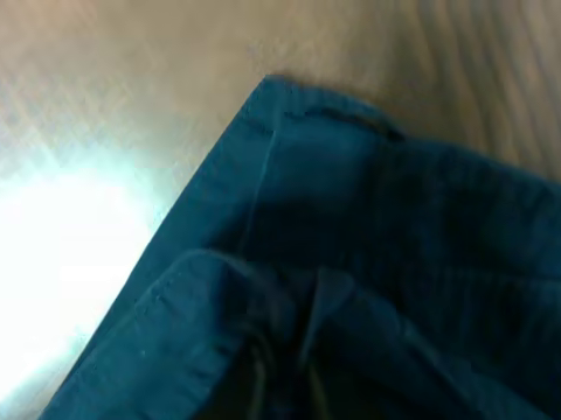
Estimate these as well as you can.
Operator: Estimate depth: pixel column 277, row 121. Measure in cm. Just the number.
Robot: 15.0
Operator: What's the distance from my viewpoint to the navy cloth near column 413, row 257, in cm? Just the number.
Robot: 16.7
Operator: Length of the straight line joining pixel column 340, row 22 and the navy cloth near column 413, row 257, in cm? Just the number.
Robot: 10.3
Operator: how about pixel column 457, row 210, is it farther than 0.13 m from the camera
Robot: yes
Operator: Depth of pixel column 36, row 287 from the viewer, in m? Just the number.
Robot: 0.149
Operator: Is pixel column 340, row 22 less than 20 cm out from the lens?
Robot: yes
